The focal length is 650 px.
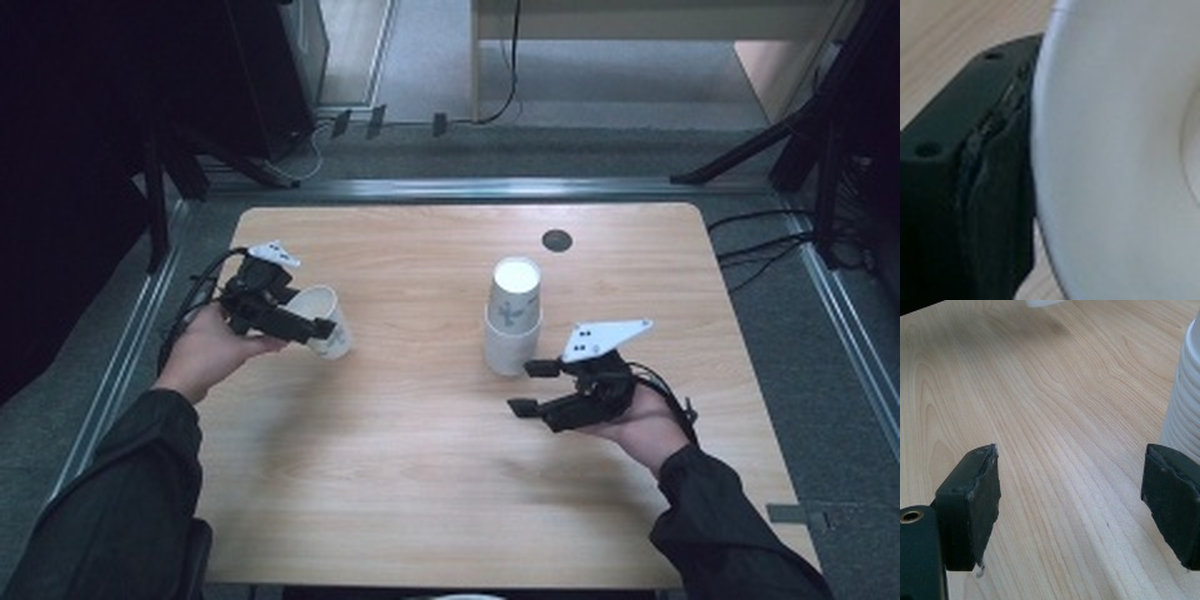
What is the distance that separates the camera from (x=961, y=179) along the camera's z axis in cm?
7.5

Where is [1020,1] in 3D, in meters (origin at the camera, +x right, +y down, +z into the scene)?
(-0.009, -0.048, 0.213)

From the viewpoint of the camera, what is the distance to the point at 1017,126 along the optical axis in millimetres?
87

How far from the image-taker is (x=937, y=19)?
0.712 ft

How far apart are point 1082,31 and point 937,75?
0.13 m

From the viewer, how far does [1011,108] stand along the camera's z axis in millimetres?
87

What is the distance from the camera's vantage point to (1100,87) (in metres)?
0.10

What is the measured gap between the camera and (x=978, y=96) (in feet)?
0.28

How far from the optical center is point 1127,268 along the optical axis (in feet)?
0.31

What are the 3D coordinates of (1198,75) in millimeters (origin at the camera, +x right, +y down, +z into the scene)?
(28, -14, 119)

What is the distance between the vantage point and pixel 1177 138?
0.12 m

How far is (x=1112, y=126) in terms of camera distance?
0.10m

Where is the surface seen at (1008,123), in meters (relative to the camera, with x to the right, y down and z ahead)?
(-0.005, -0.004, 0.085)
